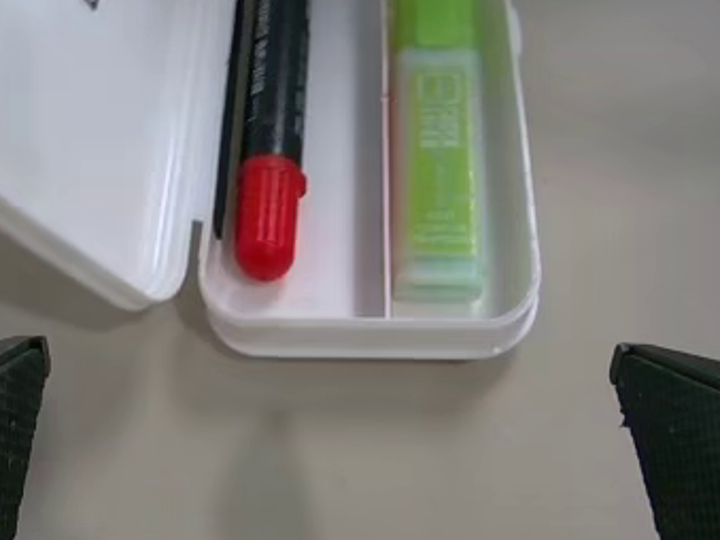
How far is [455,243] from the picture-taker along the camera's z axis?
22.5 centimetres

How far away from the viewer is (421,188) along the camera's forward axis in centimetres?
23.4

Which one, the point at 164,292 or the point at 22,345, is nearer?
the point at 22,345

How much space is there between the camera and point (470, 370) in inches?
8.42

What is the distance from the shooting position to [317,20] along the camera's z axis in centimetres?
27.2

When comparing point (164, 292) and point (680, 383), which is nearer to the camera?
point (680, 383)

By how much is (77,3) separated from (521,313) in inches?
4.98

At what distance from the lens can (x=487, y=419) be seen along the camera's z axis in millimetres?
205

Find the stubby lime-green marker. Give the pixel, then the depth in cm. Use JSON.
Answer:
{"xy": [440, 126], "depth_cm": 24.6}

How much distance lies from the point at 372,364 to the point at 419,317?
1.7 centimetres

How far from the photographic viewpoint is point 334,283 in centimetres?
22.4

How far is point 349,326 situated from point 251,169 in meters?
0.056

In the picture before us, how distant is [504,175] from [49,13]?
125 millimetres

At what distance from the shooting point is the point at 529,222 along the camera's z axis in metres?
0.221

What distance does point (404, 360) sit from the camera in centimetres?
21.6

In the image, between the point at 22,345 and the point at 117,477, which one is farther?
the point at 117,477

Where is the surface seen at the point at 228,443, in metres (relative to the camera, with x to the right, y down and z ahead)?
(-0.033, 0.043, 0.203)

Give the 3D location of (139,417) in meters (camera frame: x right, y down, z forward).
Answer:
(-0.056, 0.037, 0.207)
